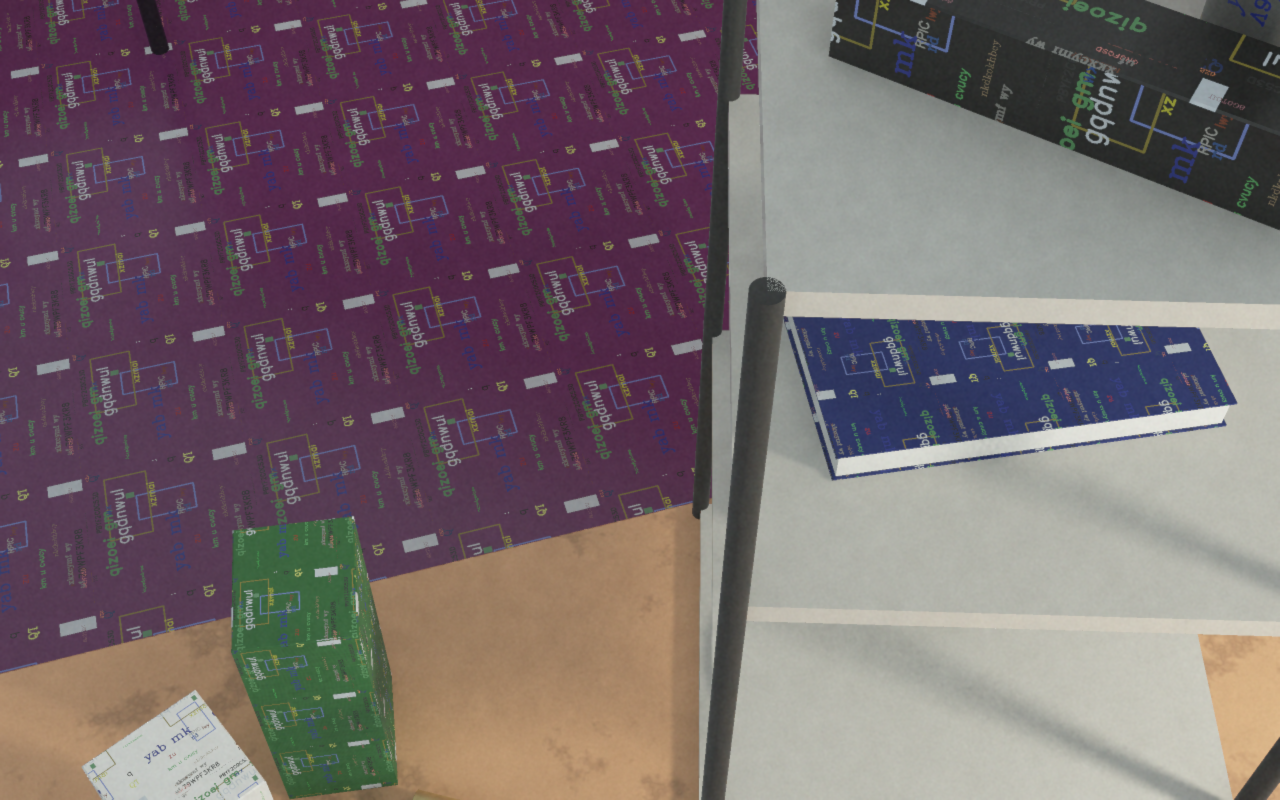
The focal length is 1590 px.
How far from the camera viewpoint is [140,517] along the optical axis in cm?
195.9

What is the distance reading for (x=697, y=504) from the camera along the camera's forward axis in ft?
3.74

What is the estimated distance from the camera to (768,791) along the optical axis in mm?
808

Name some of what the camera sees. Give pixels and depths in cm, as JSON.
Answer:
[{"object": "box", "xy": [314, 656], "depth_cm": 88.3}]

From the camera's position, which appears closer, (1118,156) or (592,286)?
(1118,156)

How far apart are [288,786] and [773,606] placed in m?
0.48

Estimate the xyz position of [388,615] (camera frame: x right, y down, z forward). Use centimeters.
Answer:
(-17.5, 15.0, 110.4)

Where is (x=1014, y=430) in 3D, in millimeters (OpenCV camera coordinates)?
(162, 13, 687)

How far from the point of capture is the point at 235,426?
2.05 meters

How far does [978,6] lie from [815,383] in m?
0.22

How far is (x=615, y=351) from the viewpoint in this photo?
212.9 centimetres

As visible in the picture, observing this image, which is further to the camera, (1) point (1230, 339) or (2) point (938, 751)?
(2) point (938, 751)

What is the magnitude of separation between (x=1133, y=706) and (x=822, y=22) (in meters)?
0.44

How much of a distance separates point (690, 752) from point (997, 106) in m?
0.61

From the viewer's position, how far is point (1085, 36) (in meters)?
0.52

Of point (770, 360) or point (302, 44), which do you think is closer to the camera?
point (770, 360)

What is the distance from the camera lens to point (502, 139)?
93.72 inches

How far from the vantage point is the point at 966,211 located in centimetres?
52.1
